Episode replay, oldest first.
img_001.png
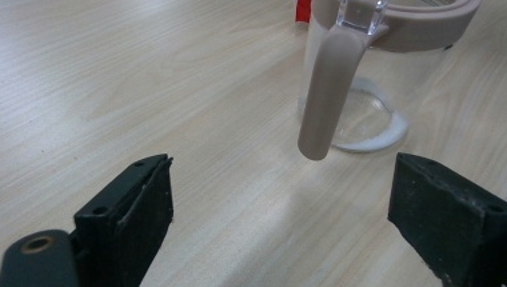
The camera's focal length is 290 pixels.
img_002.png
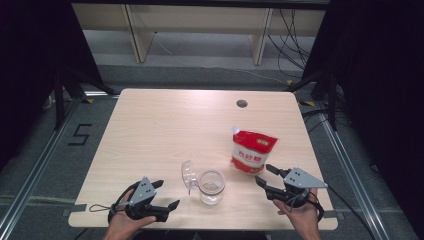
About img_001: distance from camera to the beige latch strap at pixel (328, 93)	5.1 inches
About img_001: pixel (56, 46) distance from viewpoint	10.7 inches
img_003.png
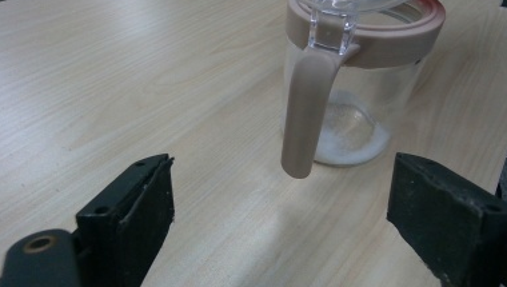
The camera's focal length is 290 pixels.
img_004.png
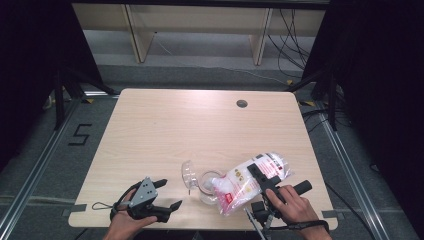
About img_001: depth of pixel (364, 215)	6.4 inches
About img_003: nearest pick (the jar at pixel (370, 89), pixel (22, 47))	The jar at pixel (370, 89)
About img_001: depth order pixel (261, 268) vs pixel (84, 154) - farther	Pixel (84, 154)
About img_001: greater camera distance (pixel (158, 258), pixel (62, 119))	Pixel (62, 119)
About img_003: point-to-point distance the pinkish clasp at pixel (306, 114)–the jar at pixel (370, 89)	1.7 inches
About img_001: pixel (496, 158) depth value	7.5 inches
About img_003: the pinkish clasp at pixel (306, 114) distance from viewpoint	5.2 inches
